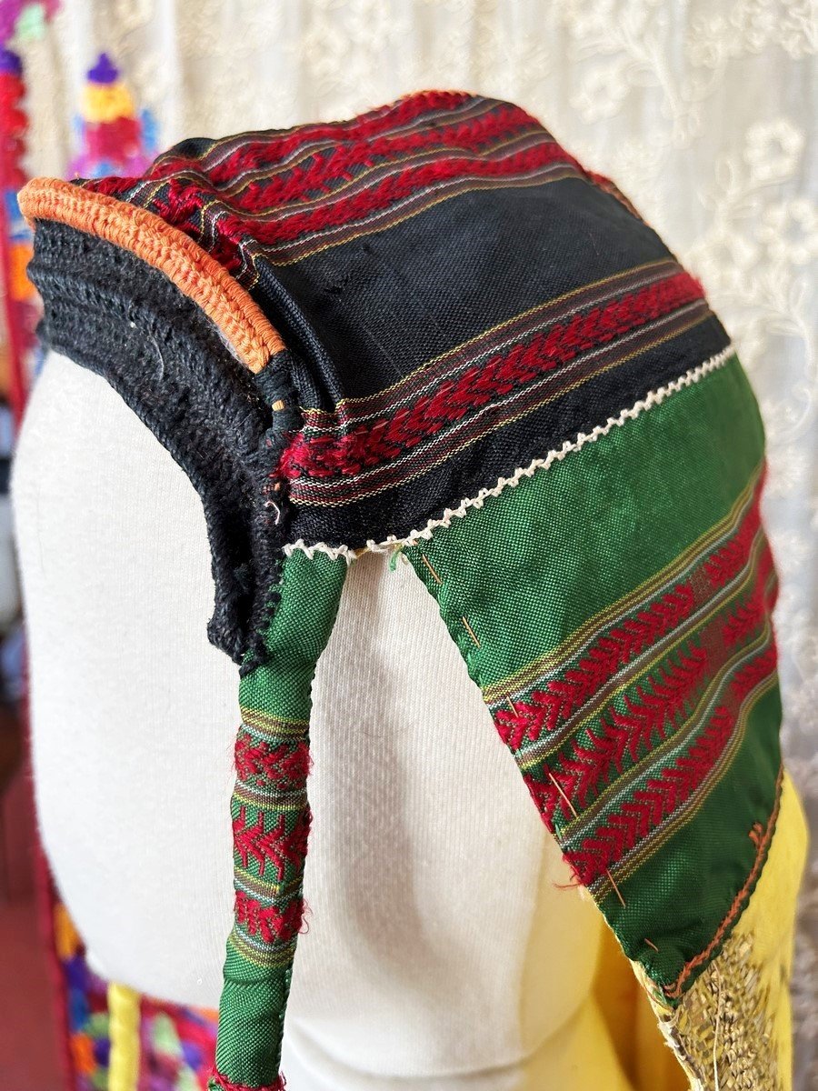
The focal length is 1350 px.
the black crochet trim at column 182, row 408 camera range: 43.2 cm
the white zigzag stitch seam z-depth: 43.1 cm
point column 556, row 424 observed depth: 44.4 cm
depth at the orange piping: 42.0 cm
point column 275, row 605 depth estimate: 41.7 cm
